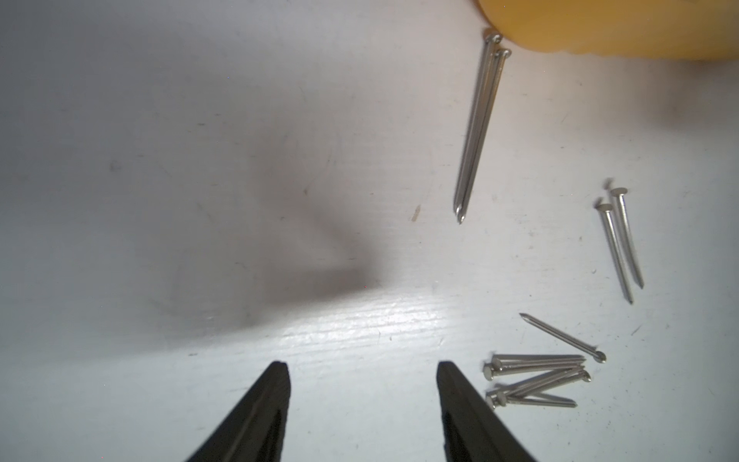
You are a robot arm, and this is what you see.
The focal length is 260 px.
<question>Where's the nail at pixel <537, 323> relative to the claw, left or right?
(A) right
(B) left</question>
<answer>(A)</answer>
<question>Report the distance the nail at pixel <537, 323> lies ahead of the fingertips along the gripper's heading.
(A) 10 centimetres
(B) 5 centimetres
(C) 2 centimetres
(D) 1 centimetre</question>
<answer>(B)</answer>
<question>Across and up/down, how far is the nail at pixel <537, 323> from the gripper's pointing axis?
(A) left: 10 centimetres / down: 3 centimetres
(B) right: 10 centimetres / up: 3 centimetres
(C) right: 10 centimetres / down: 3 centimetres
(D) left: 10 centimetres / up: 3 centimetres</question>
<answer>(C)</answer>
